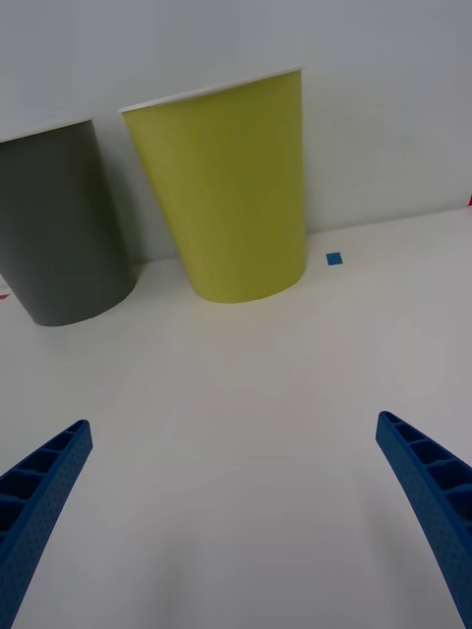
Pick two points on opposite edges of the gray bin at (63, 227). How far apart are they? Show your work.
Actual size ≈ 22.8 cm
Edge pixels: (28, 135), (81, 320)
Apparent size = √((81 − 28)² + (320 − 135)²) = 192 px
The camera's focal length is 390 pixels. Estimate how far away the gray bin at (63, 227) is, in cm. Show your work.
Depth = focal length × actual size ÷ apparent size = 390 × 22.8 ÷ 192 = 46.3 cm
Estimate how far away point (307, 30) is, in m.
0.46
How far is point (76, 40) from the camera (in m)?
0.48
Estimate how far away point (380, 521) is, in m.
0.22
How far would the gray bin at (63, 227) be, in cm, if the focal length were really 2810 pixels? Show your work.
Depth = focal length × actual size ÷ apparent size = 2810 × 22.8 ÷ 192 = 333.7 cm
